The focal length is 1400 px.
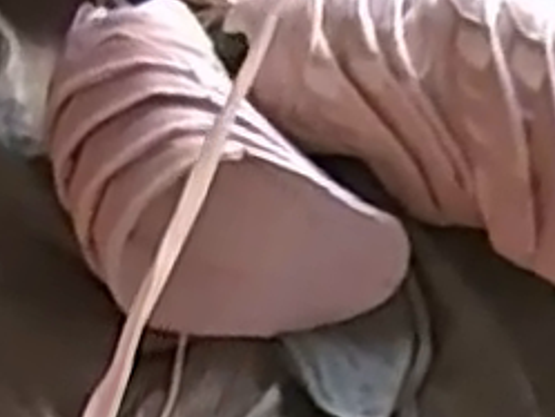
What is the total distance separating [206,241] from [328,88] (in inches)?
5.74

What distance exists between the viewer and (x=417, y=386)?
3.270 feet

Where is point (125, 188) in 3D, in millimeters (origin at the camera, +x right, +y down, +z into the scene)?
(-102, -13, 941)

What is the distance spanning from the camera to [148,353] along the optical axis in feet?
3.25

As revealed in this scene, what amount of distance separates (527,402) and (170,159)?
300 millimetres

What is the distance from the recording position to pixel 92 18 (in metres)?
0.99

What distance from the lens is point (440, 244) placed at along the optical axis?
1031 mm

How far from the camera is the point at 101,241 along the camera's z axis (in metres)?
0.97

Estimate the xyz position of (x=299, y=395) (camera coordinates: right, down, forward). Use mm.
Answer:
(16, 131, 973)

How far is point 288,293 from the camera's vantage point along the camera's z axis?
3.233 feet

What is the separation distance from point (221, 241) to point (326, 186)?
0.272ft

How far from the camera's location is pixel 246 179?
3.139ft

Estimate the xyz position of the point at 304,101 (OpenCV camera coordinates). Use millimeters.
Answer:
(20, -78, 1023)

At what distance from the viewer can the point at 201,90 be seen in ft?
3.12

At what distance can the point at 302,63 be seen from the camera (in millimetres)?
1007

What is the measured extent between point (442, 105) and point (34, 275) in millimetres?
314

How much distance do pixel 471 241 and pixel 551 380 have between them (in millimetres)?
120

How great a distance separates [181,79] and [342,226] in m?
0.15
